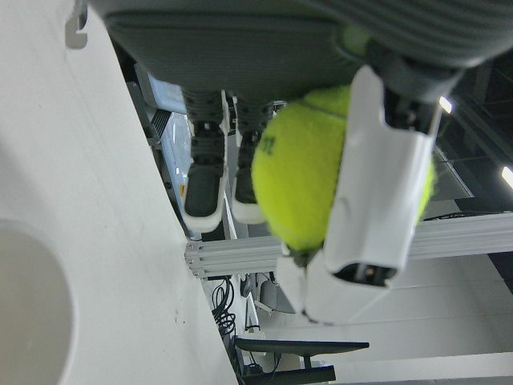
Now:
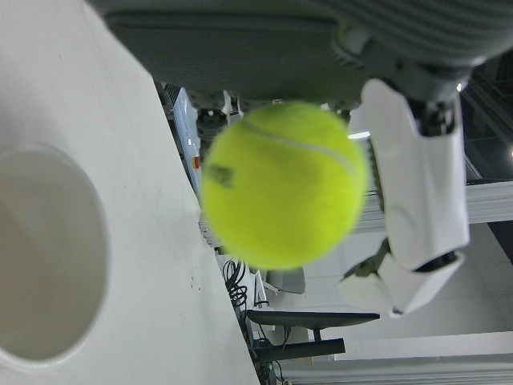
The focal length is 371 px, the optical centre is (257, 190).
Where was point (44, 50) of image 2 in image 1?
[23, 100]
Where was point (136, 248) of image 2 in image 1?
[116, 288]
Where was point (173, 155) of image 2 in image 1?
[158, 188]
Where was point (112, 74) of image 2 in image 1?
[95, 115]
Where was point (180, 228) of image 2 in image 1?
[165, 261]
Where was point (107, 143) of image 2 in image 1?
[87, 184]
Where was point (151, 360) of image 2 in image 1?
out of view
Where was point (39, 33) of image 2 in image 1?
[19, 83]
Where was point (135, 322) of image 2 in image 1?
[112, 365]
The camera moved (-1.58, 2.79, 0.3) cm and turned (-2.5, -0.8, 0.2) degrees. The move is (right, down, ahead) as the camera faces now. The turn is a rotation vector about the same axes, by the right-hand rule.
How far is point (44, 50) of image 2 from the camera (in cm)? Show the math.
In image 1: (23, 100)
Lens distortion: small
With the camera's turn undone = (23, 100) rotated by (2.5, 0.8, -0.2) degrees = (27, 84)
Shift in y = 84 - 50 = 34 px
Pixels from centre = 84 - 190 = -106 px
Depth = (focal length · move down - pixels from centre · move ahead) / shift = (371 · 2.79 - (-106) · 0.3) / 34 = (1035.09 - (-31.8)) / 34 = 1066.89 / 34 = 31.4 cm
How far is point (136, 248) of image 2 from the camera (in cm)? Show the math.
In image 1: (116, 288)
Lens distortion: small
With the camera's turn undone = (116, 288) rotated by (2.5, 0.8, -0.2) degrees = (124, 271)
Shift in y = 271 - 248 = 23 px
Pixels from centre = 271 - 190 = 81 px
Depth = (focal length · move down - pixels from centre · move ahead) / shift = (371 · 2.79 - 81 · 0.3) / 23 = (1035.09 - 24.3) / 23 = 1010.79 / 23 = 43.9 cm
